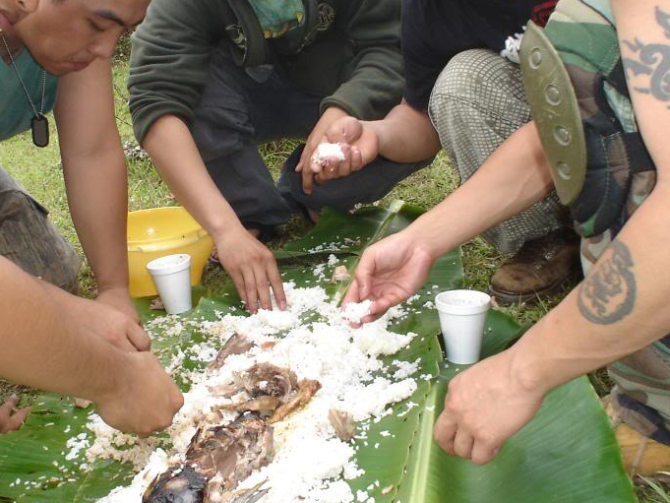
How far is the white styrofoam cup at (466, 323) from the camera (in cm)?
202.5
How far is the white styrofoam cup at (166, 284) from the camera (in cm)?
271.7
